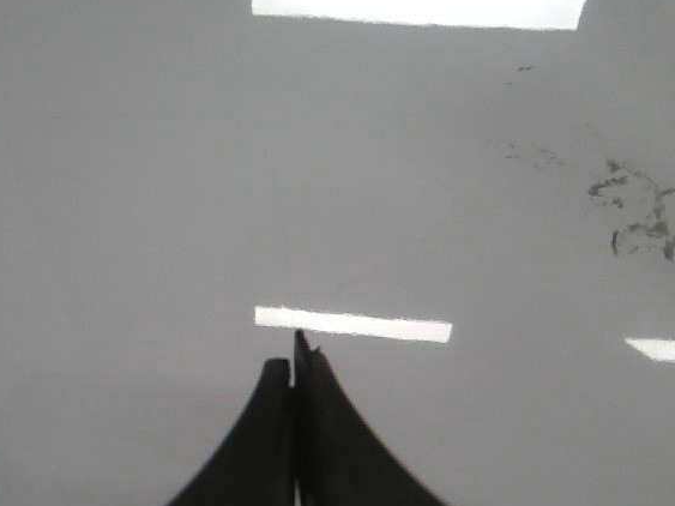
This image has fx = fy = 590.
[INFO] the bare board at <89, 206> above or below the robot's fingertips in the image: Above.
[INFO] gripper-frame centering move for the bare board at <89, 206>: Left 124 millimeters, then down 35 millimeters.
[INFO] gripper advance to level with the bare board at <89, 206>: 243 millimeters.
